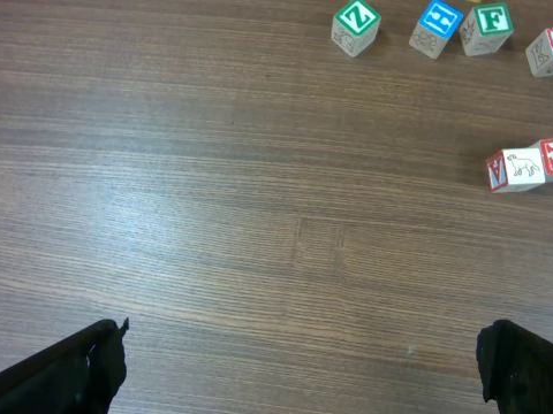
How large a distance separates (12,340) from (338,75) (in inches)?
13.71

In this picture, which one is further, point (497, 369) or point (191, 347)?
point (191, 347)

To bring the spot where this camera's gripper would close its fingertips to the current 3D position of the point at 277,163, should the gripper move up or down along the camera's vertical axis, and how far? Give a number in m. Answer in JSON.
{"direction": "up", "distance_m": 0.071}

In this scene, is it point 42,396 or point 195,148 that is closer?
point 42,396

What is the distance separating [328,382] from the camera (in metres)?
0.284

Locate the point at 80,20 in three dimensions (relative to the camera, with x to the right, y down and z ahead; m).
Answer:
(-0.185, -0.177, 0.369)

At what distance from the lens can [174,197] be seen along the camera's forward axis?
12.82 inches

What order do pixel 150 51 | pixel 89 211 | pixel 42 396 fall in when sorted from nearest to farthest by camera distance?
pixel 42 396 < pixel 89 211 < pixel 150 51

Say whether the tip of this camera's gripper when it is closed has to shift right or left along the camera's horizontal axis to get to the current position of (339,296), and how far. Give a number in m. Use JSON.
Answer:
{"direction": "right", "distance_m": 0.043}

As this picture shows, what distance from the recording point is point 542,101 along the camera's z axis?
314 mm

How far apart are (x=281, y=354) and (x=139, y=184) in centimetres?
18.5

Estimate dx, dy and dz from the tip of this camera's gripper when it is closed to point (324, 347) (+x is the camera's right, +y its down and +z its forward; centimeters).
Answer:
(3.0, 7.6, 19.5)

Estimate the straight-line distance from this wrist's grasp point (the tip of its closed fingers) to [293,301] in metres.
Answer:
0.208

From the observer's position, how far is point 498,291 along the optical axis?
28.6cm

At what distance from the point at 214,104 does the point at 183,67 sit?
0.157ft

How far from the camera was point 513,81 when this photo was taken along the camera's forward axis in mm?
320

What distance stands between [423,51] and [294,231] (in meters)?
0.203

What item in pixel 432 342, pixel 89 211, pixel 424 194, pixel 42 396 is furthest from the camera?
pixel 89 211

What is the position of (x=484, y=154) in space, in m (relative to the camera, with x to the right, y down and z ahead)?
(0.181, -0.046, 0.309)

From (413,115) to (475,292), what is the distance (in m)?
0.159

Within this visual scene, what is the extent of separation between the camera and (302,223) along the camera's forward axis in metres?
0.311

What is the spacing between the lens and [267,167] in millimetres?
324

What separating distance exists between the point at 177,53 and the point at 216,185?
0.133m

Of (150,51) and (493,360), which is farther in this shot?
(150,51)

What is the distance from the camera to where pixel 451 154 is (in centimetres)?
31.2

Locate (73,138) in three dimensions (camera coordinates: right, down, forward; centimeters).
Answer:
(-17.8, -6.0, 34.5)

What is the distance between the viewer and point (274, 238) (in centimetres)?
31.1
